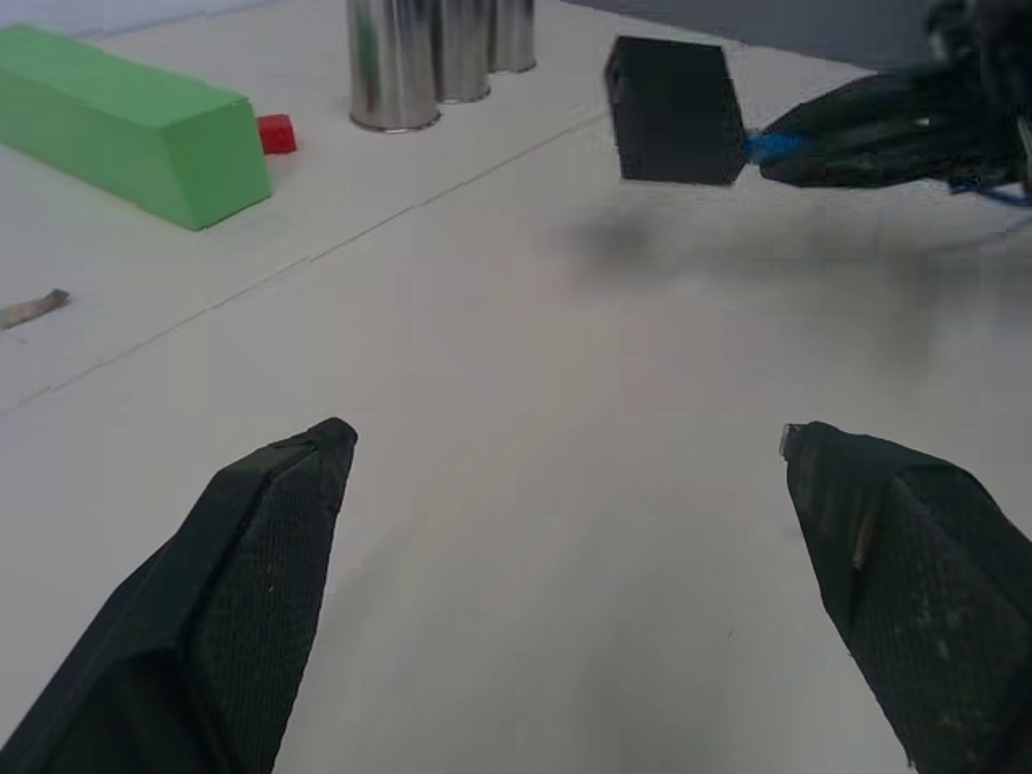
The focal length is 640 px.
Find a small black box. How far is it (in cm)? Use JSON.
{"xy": [674, 108], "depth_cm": 23.6}
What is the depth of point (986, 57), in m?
0.228
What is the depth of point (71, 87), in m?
0.331
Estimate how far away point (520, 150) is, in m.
0.426
